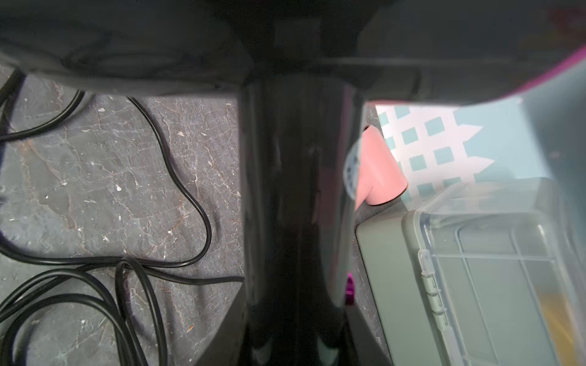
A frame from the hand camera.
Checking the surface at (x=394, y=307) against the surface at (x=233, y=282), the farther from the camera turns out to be the surface at (x=394, y=307).
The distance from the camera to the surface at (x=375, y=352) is 0.061 m.
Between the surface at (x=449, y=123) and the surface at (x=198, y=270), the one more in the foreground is the surface at (x=198, y=270).
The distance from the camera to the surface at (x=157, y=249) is 0.191 m.
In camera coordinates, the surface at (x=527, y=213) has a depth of 0.191 m.
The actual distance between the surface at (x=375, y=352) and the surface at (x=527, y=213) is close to 0.237 m.
